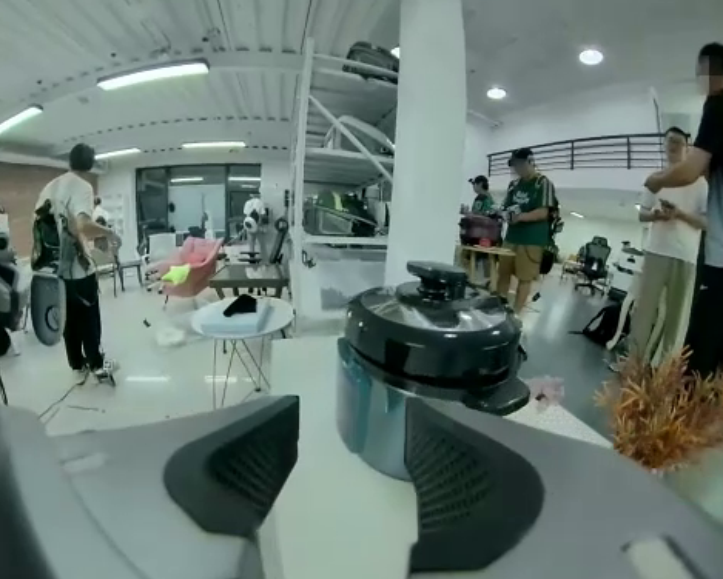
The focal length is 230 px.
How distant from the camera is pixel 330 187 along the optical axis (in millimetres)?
1993

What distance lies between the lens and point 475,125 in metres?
5.68

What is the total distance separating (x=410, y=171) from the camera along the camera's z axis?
909 millimetres

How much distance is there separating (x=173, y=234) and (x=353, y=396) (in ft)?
14.74

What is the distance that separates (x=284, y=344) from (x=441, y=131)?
103.8 cm

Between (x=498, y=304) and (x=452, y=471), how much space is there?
0.908 ft

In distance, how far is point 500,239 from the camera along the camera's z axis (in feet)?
5.75

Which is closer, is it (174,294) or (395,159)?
(395,159)

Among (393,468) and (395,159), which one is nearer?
(393,468)

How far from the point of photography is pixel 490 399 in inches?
7.86

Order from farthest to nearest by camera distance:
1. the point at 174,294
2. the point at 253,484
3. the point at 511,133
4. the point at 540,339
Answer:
1. the point at 511,133
2. the point at 174,294
3. the point at 540,339
4. the point at 253,484

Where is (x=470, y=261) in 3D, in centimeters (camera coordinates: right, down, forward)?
(81.2, -21.1, 163.6)

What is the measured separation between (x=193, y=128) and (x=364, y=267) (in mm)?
4677

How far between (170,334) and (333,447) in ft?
7.68

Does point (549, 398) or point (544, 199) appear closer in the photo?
point (549, 398)

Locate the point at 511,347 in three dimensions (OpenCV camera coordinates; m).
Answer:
(0.165, 0.064, 0.230)

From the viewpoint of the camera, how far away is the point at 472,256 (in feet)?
5.25

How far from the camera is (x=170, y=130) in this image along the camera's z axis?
121.09 inches

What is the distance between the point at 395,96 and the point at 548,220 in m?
1.71

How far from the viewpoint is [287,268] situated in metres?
2.23

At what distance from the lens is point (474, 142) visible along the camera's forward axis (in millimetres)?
5844

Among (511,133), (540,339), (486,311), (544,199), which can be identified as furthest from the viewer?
(511,133)

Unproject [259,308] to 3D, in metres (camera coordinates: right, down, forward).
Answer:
(-0.472, 0.090, 1.026)
